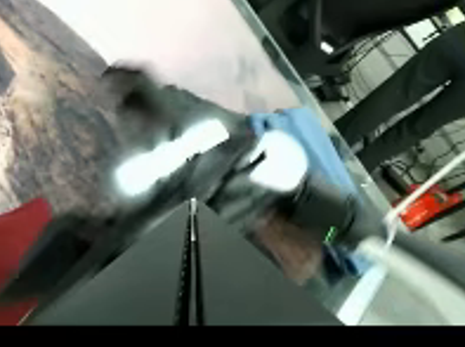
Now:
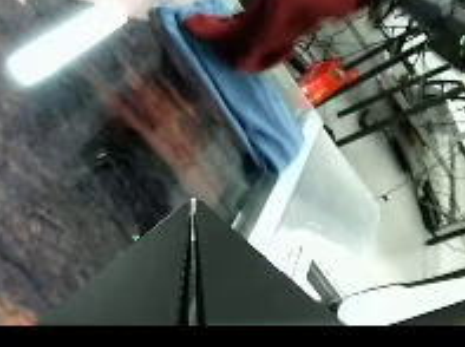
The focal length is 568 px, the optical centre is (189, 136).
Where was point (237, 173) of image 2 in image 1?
[318, 271]
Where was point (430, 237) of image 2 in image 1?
out of view
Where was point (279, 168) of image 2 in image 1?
[360, 270]
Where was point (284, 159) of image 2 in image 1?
[365, 262]
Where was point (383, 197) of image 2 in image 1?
out of view
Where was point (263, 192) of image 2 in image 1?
[343, 292]
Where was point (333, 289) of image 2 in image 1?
out of view
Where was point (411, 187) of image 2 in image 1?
out of view
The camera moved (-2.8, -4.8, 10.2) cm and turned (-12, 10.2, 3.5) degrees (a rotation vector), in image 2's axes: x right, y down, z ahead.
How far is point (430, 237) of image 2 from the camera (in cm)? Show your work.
In image 1: out of view, so can't triangulate
Depth: about 340.9 cm
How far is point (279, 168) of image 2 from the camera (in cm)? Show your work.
In image 1: (360, 270)
Lens distortion: small
Corrected for the turn = (360, 270) rotated by (12, -10.2, -3.5) degrees = (255, 139)
Disparity in y = 139 - 168 = -29 px
Pixels from centre = 139 - 136 = 3 px
Depth = (focal length * move down - pixels from centre * move ahead) / disparity = (568 * (-4.8) - 3 * 10.2) / (-29) = (-2726.4 - 30.6) / (-29) = -2757 / (-29) = 95.1 cm
